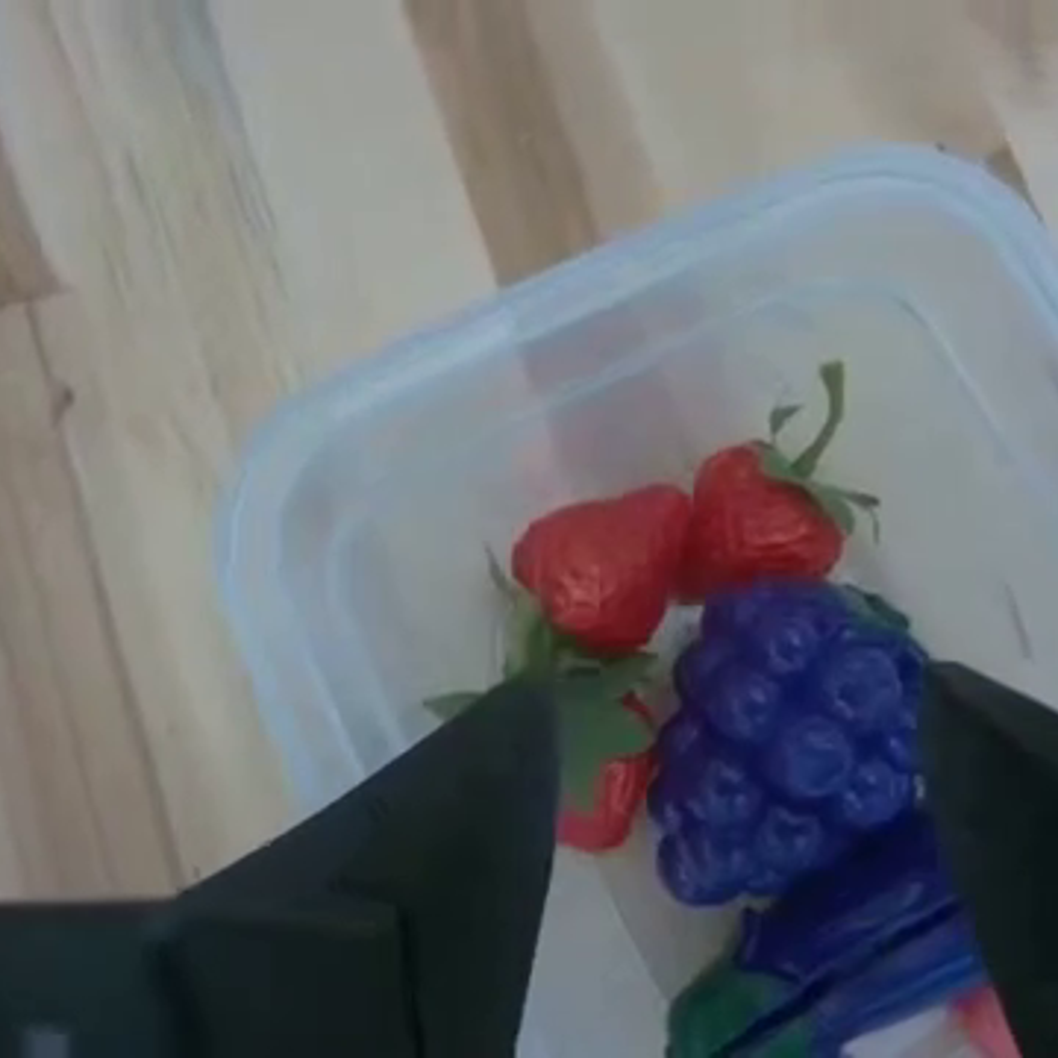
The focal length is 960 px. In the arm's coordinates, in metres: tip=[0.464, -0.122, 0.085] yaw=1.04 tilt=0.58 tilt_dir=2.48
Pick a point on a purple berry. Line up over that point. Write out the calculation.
Purple berry: pixel (812, 753)
Where the gripper would land: (685, 711)
Offset right in the picture ≈ 0.019 m
Offset up in the picture ≈ -0.006 m
Picture right, in the arm's axes = (cos(yaw), sin(yaw)) = (cos(1.04), sin(1.04)) = (0.506, 0.862)
Picture up, in the arm's axes = (-sin(yaw), cos(yaw)) = (-0.862, 0.506)
Move = offset right × picture right + offset up × picture up = 0.019 × (0.506, 0.862) + (-0.006) × (-0.862, 0.506) = (0.015, 0.013) m
New position = tip + move = (0.464, -0.122) + (0.015, 0.013) = (0.479, -0.109) m
Distance to move = √(0.015² + 0.013²) = 0.01985 m
Lined up to begin with (within 0.02 m)? 0.01985 < 0.02, so yes
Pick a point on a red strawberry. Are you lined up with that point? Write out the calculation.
Red strawberry: pixel (598, 553)
Where the gripper would land: (685, 711)
Offset right in the picture ≈ -0.015 m
Offset up in the picture ≈ 0.028 m
Picture right, in the arm's axes = (cos(yaw), sin(yaw)) = (cos(1.04), sin(1.04)) = (0.506, 0.862)
Picture up, in the arm's axes = (-sin(yaw), cos(yaw)) = (-0.862, 0.506)
Move = offset right × picture right + offset up × picture up = -0.015 × (0.506, 0.862) + 0.028 × (-0.862, 0.506) = (-0.032, 0.001) m
New position = tip + move = (0.464, -0.122) + (-0.032, 0.001) = (0.432, -0.121) m
Distance to move = √((-0.032)² + 0.001²) = 0.032 m
Lined up (within 0.02 m)? 0.032 ≥ 0.02, so no
